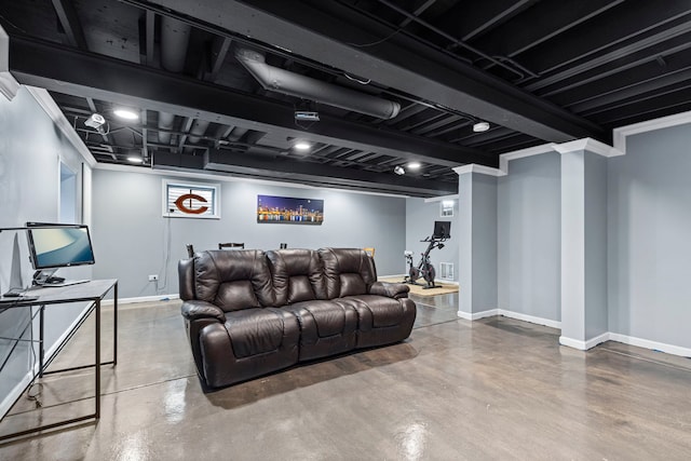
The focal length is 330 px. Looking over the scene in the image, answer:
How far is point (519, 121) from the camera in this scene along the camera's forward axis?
124 inches

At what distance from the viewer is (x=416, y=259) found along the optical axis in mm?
9711

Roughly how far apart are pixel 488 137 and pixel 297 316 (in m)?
3.46

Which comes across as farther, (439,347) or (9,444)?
(439,347)

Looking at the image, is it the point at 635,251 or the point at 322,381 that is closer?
the point at 322,381

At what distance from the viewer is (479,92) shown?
2.65 m

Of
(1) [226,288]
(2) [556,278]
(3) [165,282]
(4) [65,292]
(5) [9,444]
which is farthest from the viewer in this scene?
(3) [165,282]

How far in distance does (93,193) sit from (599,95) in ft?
24.6

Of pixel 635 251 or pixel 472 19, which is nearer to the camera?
pixel 472 19

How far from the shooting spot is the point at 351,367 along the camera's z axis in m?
3.18

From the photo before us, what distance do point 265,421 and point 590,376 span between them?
290 cm

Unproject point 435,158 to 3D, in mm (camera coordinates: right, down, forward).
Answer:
(1281, -1027, 4637)

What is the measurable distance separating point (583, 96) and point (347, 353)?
349 cm

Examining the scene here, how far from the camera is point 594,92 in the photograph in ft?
10.0

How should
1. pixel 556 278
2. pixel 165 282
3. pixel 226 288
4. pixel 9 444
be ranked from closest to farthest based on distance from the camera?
pixel 9 444 → pixel 226 288 → pixel 556 278 → pixel 165 282

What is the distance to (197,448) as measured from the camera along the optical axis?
6.42ft

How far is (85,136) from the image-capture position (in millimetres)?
4543

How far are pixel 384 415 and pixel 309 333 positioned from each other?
3.47ft

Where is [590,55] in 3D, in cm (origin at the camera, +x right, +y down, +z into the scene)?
(184, -132, 246)

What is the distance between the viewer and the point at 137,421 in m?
2.24

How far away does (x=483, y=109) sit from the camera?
2869 millimetres

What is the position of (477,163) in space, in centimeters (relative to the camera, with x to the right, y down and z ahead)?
(205, -104, 507)

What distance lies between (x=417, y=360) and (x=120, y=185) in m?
6.08
